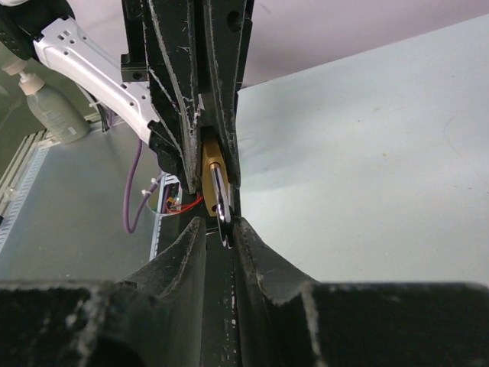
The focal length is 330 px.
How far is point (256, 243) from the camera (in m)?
0.107
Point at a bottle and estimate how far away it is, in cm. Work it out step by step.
Location: (52, 108)
Endpoints: (31, 112), (56, 89)
Apparent size = √((56 − 31)² + (112 − 89)²) = 34 px
Actual size ≈ 7.4 cm
Distance from the camera = focal length × actual size ÷ apparent size = 330 × 7.4 ÷ 34 = 71.8 cm
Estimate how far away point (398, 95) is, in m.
0.533
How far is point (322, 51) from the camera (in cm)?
70.7
